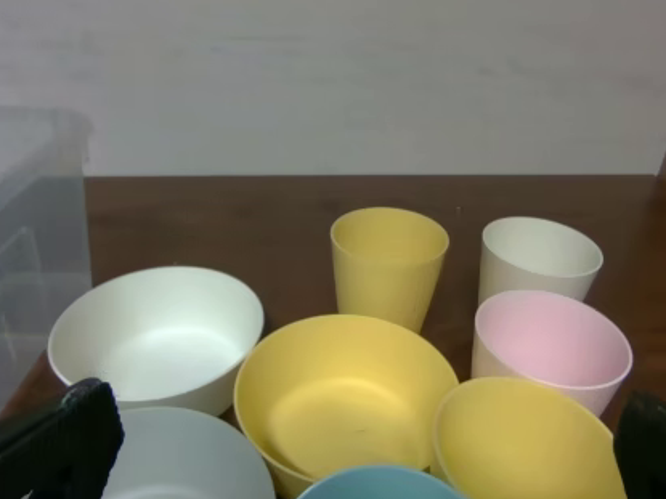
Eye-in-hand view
What's the camera depth reading for the point at (182,111)? I need it in centimetres. Round it. Write numbers in words. Fifty-eight centimetres
Tell me how far into the scene the point at (434,98) sits, measured from the camera. I need it in centimetres. Round it. Write numbers in words. Sixty centimetres
Determine whether the point at (114,421) is located at a distance greater than 8 centimetres from the camera. Answer yes or no. Yes
